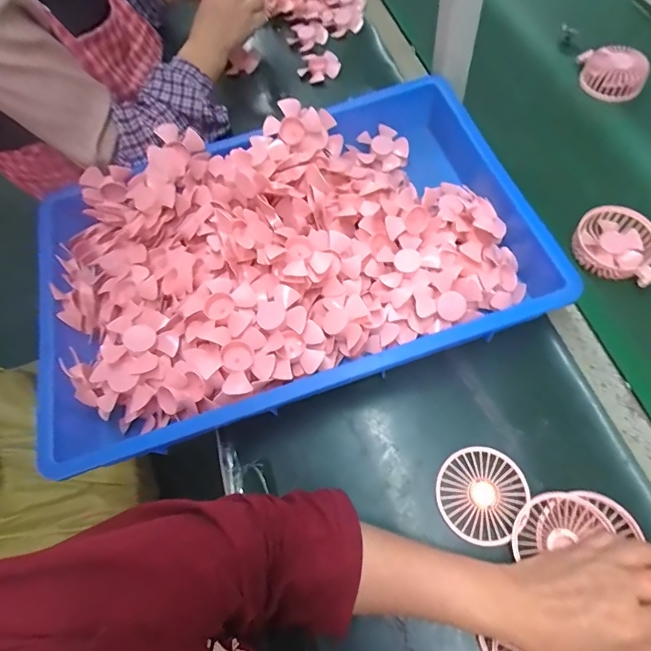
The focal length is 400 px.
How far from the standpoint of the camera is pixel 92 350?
0.500 meters

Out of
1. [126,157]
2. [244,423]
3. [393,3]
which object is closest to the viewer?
[244,423]

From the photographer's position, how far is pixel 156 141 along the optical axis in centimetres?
58.0

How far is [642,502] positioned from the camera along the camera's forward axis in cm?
35.1

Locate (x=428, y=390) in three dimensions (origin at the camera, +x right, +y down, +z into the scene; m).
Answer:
(0.118, 0.074, 0.441)

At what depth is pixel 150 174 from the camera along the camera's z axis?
52.1 centimetres

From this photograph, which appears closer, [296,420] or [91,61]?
[296,420]

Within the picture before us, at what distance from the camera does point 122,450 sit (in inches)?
15.26

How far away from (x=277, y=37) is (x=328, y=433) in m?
0.726

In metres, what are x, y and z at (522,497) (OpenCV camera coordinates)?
(0.191, 0.166, 0.369)

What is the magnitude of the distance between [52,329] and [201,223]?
210 mm

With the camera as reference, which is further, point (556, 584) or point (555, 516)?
point (555, 516)

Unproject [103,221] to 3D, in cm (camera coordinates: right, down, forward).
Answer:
(-28.5, -13.4, 53.7)

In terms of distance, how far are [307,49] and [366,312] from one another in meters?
0.567

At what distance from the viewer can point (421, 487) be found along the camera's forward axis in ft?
1.298

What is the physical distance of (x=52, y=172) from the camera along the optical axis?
2.519 feet

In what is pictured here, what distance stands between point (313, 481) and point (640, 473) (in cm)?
32.3

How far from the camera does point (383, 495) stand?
0.400 meters

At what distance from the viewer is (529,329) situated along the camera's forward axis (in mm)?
432

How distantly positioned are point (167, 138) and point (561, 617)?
2.159 feet

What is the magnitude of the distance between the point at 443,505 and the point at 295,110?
0.497 metres

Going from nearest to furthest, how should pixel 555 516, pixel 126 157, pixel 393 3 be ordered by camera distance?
pixel 555 516 → pixel 126 157 → pixel 393 3

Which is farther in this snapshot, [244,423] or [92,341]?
[92,341]
